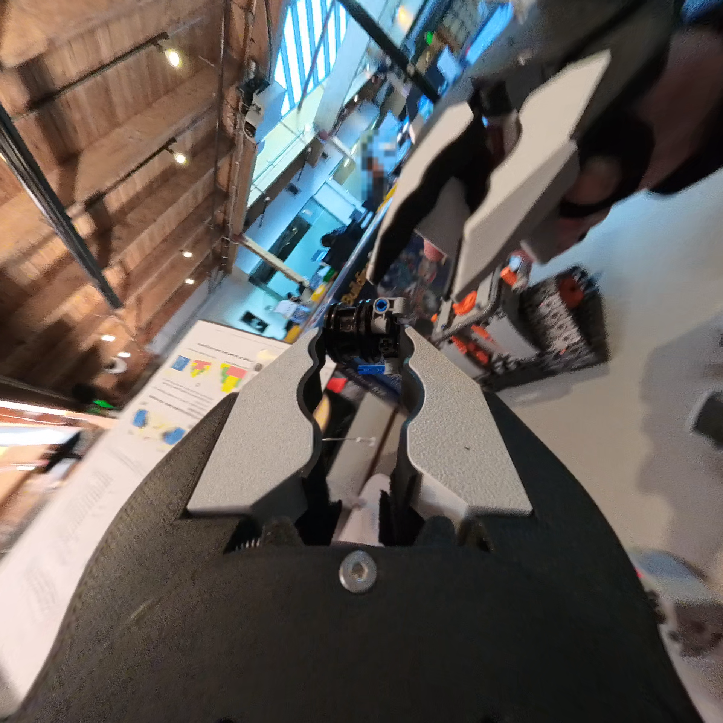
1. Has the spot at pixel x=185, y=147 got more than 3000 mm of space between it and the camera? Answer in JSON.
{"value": true}
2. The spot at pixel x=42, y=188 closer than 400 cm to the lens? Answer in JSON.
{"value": true}
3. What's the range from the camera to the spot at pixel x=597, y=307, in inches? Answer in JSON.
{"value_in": 12.8}
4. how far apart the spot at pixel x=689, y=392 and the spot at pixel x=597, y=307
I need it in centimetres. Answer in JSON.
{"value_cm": 13.4}
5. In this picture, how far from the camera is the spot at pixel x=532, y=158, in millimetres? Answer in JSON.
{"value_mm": 110}
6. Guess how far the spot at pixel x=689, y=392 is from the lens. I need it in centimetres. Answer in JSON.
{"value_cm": 22.0}
